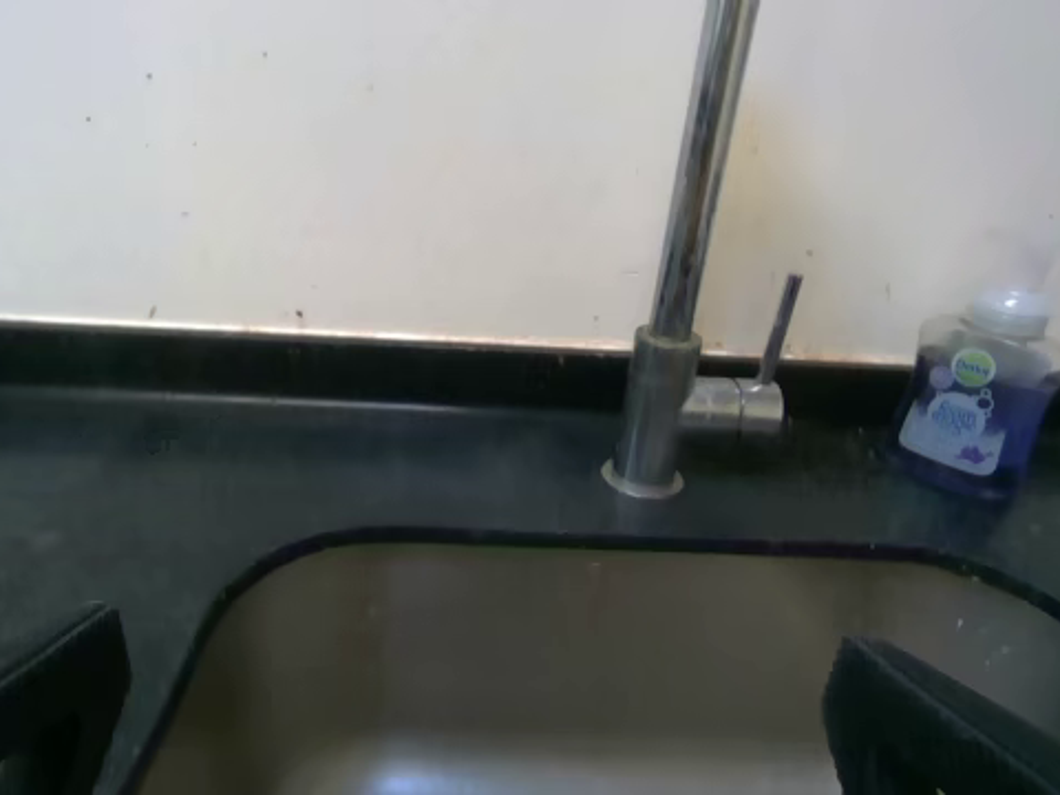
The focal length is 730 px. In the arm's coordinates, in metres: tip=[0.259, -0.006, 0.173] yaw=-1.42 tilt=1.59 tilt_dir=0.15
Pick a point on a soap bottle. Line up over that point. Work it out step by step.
Soap bottle: at (977, 398)
Spot straight below the gripper: below the picture
Offset right in the picture ≈ 0.295 m
Offset up in the picture ≈ 0.319 m
Picture right, in the arm's axes = (cos(yaw), sin(yaw)) = (cos(-1.42), sin(-1.42)) = (0.150, -0.989)
Picture up, in the arm's axes = (-sin(yaw), cos(yaw)) = (0.989, 0.150)
Move = offset right * picture right + offset up * picture up = 0.295 * (0.150, -0.989) + 0.319 * (0.989, 0.150) = (0.360, -0.244) m
Target = tip + move = (0.259, -0.006) + (0.360, -0.244) = (0.619, -0.250) m
Length of the move = sqrt(0.360^2 + (-0.244)^2) = 0.435 m
Lined up before the move (within 0.02 m)? 0.435 >= 0.02, so no
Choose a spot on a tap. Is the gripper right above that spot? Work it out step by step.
Tap: at (701, 221)
Spot straight below the gripper: below the picture
Offset right in the picture ≈ 0.108 m
Offset up in the picture ≈ 0.299 m
Picture right, in the arm's axes = (cos(yaw), sin(yaw)) = (cos(-1.42), sin(-1.42)) = (0.150, -0.989)
Picture up, in the arm's axes = (-sin(yaw), cos(yaw)) = (0.989, 0.150)
Move = offset right * picture right + offset up * picture up = 0.108 * (0.150, -0.989) + 0.299 * (0.989, 0.150) = (0.312, -0.062) m
Target = tip + move = (0.259, -0.006) + (0.312, -0.062) = (0.571, -0.068) m
Length of the move = sqrt(0.312^2 + (-0.062)^2) = 0.318 m
Lined up (within 0.02 m)? 0.318 >= 0.02, so no
